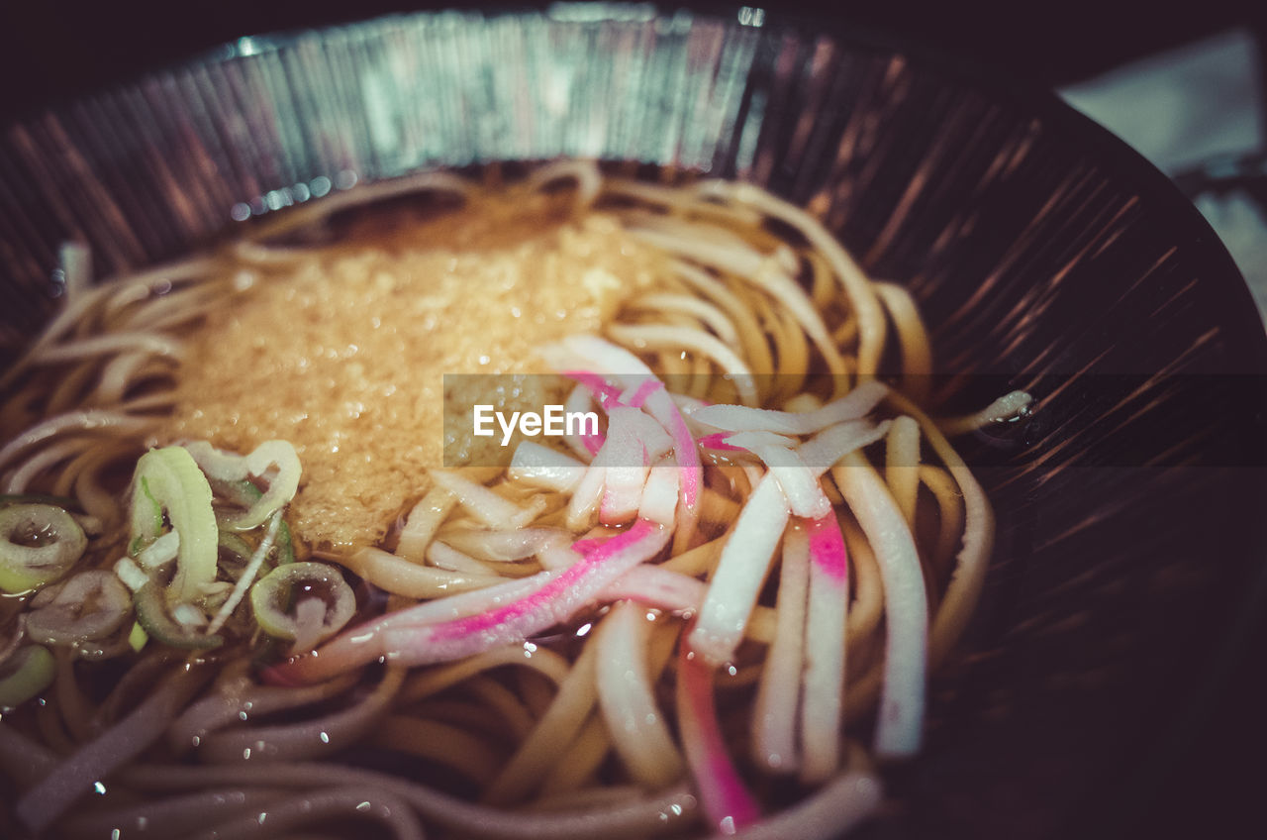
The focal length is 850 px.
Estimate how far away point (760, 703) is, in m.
0.108
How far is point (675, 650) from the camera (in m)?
0.115
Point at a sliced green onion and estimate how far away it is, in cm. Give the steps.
Location: (182, 513)
Opposite edges: (156, 450), (198, 595)
Size in the image = √((198 - 156)² + (595 - 450)²) = 151 px
Actual size ≈ 2.2 cm
Distance = focal length × actual size / size in the image = 850 × 2.2 / 151 = 12.4 cm
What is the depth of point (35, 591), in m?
0.125
